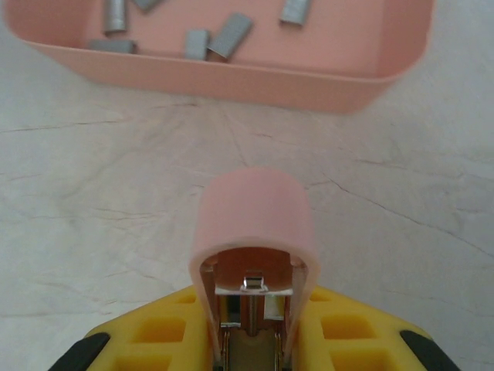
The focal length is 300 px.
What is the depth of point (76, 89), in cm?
17.3
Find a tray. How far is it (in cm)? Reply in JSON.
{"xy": [332, 65], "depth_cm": 15.9}
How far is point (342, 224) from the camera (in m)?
0.14
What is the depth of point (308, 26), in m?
0.16
